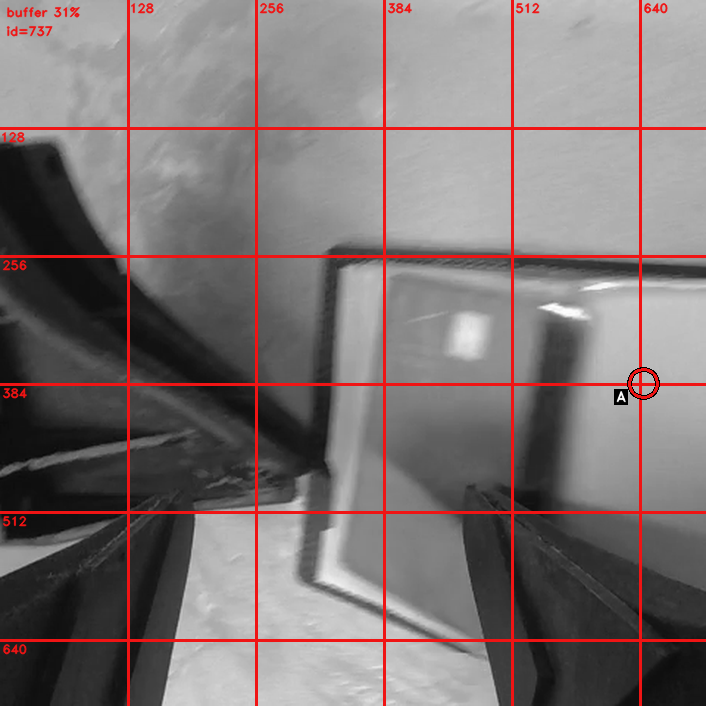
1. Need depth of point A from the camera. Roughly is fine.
14 cm.
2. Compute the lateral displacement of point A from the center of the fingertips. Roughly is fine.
7 cm to the right.
